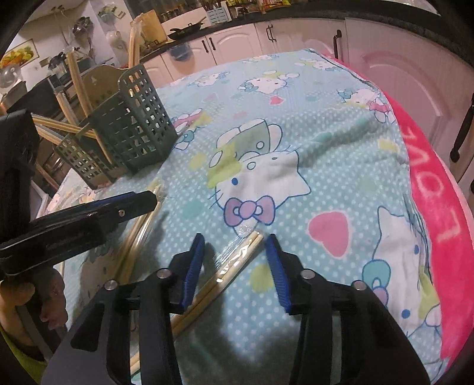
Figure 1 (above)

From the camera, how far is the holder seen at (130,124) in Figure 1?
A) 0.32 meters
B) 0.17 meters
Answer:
B
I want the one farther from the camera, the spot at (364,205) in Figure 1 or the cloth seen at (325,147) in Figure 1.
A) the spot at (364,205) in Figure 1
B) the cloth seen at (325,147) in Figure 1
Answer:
B
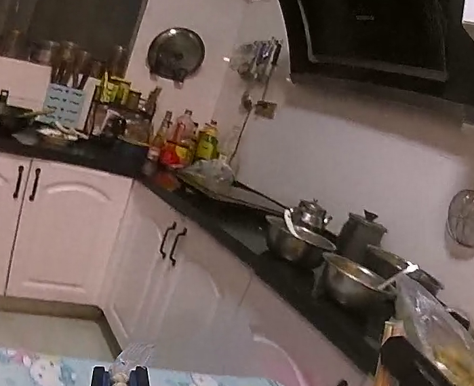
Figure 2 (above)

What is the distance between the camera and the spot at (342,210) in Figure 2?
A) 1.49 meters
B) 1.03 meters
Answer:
A
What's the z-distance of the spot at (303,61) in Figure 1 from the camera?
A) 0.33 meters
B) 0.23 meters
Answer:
A
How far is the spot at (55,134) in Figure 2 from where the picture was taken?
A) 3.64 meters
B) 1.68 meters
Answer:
B
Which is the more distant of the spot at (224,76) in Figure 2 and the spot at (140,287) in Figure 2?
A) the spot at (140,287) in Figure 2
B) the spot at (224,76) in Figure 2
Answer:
B
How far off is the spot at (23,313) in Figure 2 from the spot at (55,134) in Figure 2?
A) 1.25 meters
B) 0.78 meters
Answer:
B
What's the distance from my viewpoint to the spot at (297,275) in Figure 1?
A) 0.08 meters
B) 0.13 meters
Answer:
A
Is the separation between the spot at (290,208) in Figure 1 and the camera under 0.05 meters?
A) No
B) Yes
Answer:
A
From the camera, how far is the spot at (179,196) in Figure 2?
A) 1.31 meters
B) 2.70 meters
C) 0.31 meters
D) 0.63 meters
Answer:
A
